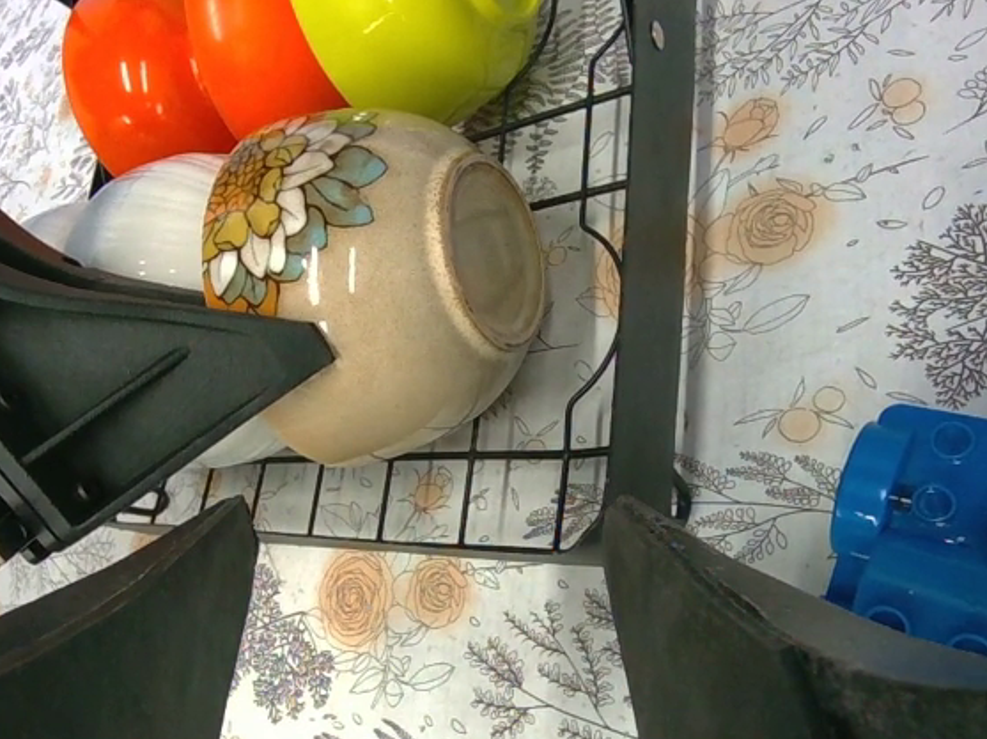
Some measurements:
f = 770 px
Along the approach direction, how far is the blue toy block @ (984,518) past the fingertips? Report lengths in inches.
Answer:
0.6 inches.
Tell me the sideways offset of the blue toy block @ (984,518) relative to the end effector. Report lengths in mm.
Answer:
Right: 130 millimeters.
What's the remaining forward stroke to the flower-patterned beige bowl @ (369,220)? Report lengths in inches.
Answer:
3.4 inches.
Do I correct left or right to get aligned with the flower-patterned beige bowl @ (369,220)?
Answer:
Left.
